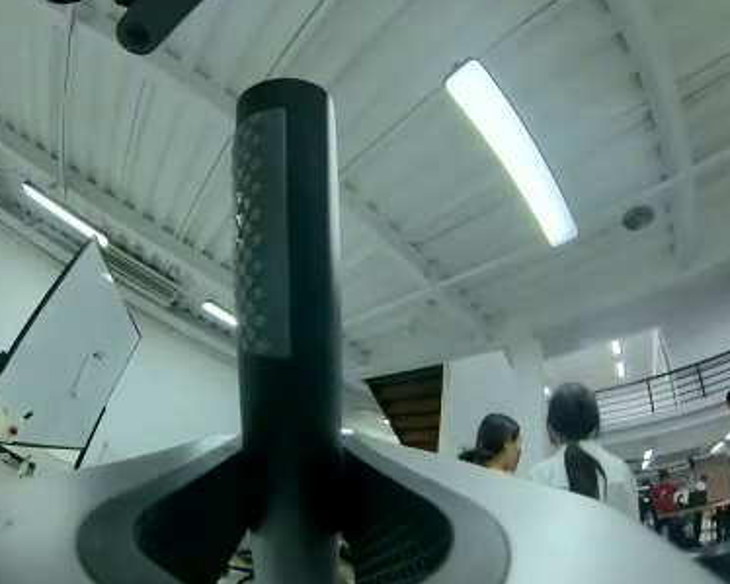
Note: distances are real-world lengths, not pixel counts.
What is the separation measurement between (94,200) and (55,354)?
2158 mm

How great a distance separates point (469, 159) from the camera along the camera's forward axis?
168.7 centimetres

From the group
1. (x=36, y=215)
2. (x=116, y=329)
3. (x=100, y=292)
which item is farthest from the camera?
(x=36, y=215)

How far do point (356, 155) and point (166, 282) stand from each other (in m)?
2.645

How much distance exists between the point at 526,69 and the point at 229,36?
1544 millimetres

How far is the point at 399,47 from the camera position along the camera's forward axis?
1.240 metres

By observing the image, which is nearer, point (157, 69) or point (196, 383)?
point (157, 69)

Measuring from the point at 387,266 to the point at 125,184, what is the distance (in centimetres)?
250.6

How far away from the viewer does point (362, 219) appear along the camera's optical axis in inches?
76.97

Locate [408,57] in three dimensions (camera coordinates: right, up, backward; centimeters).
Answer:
(26.6, 115.8, -127.4)

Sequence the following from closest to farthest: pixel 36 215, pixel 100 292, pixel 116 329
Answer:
pixel 100 292, pixel 116 329, pixel 36 215

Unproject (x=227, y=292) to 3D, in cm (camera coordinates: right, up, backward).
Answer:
(-142.4, 0.4, -283.6)

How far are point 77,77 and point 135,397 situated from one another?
11.576 ft

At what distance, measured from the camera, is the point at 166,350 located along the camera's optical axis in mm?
3347

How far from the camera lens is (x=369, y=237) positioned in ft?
6.726

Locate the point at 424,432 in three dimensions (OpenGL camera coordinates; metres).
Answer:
(0.902, -1.988, -4.031)

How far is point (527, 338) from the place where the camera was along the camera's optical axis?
2.568m

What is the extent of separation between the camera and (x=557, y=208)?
150.0 centimetres

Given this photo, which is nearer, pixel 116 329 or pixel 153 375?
pixel 116 329

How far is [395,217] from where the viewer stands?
211.7cm

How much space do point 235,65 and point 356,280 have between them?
6.405 feet

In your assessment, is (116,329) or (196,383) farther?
(196,383)

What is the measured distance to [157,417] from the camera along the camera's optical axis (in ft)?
9.793
